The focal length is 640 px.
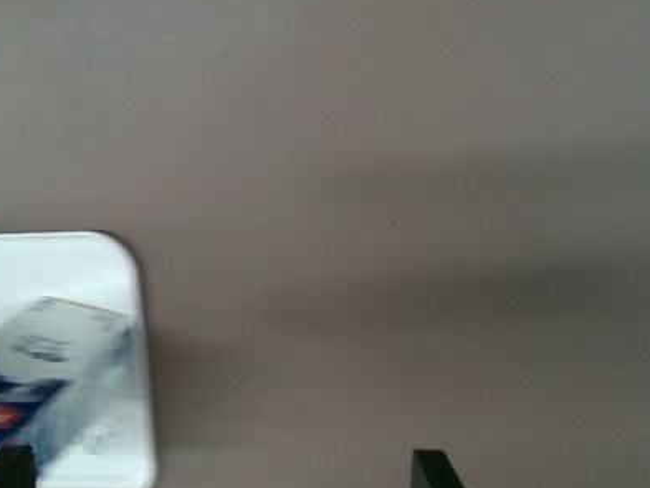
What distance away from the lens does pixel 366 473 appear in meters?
0.497

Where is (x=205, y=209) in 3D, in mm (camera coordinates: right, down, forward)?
(-85, -25, 451)

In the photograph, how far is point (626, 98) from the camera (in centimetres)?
42.9

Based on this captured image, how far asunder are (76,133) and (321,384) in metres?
0.255

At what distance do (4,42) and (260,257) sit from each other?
9.23 inches

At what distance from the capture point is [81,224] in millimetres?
454

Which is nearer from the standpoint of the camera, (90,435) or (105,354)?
(105,354)

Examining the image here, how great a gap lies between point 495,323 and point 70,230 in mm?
314

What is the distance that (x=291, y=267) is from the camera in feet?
1.507

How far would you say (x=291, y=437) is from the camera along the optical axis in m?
0.491

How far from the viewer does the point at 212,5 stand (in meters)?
0.418

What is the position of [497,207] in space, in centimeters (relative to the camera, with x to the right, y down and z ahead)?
(11.6, -2.5, 44.7)

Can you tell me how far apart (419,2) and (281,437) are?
32.7cm

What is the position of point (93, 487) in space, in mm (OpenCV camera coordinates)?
(-185, 194, 498)

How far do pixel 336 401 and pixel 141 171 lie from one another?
0.728ft

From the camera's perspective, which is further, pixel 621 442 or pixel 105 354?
pixel 621 442

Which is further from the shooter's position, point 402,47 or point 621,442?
point 621,442

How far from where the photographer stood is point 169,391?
1.590 ft

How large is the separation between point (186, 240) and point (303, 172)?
98 millimetres

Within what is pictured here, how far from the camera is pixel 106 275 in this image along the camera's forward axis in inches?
17.88

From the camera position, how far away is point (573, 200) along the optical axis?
0.445 m
